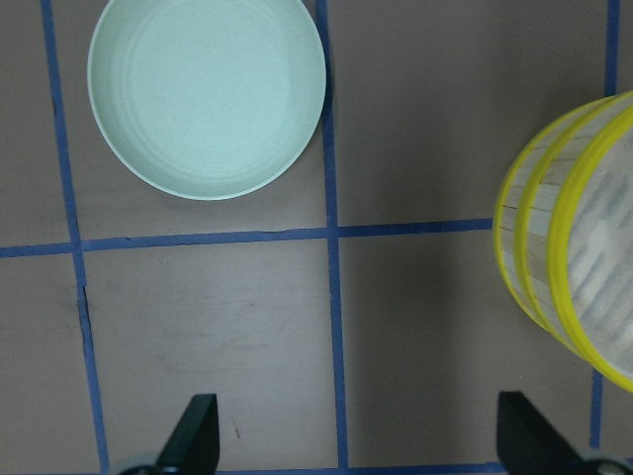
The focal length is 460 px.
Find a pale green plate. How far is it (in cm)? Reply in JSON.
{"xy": [208, 88], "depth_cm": 40.4}
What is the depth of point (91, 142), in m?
0.418
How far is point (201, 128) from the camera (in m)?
0.409
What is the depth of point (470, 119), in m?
0.399
